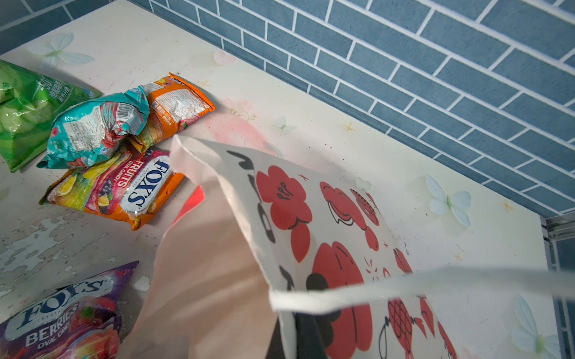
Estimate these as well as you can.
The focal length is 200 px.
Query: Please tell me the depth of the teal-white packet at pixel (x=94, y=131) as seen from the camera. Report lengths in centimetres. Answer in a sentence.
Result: The z-distance from the camera to the teal-white packet at pixel (x=94, y=131) is 29.5 cm.
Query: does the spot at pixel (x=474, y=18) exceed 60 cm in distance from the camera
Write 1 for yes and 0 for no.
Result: 0
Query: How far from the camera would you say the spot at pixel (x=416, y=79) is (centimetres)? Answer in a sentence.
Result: The distance from the camera to the spot at pixel (x=416, y=79) is 38.5 cm.
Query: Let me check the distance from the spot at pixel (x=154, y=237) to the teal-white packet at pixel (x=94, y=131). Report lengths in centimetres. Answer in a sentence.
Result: distance from the spot at pixel (x=154, y=237) to the teal-white packet at pixel (x=94, y=131) is roughly 16.0 cm
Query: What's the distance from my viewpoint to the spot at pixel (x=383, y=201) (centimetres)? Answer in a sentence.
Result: From the viewpoint of this photo, the spot at pixel (x=383, y=201) is 39.0 cm away.
